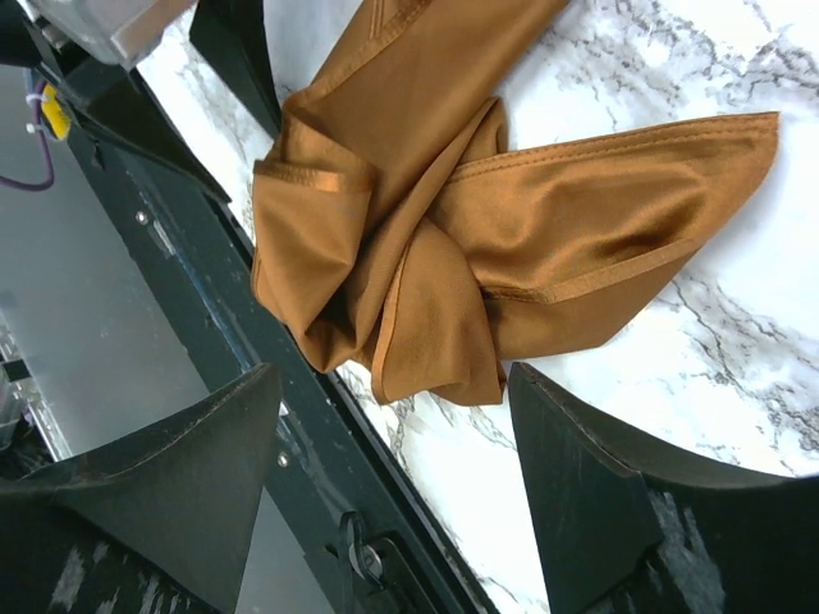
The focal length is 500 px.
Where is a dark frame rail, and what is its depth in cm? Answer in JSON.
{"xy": [192, 256], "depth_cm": 40.4}
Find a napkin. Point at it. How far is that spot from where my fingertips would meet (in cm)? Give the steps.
Where the fingertips would meet: at (392, 376), depth: about 14.9 cm
Napkin: at (486, 218), depth: about 23.5 cm
Ahead = object depth - fingertip depth = 23.5 - 14.9 = 8.6 cm
Right of the fingertips: about 4.1 cm
Down from the fingertips: about -6.2 cm
Total distance = sqrt(ahead^2 + right^2 + down^2) = sqrt(8.6^2 + 4.1^2 + (-6.2)^2) = 11.4 cm
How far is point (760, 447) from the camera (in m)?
0.201
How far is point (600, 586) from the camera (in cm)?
7.8
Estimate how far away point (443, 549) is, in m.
0.316
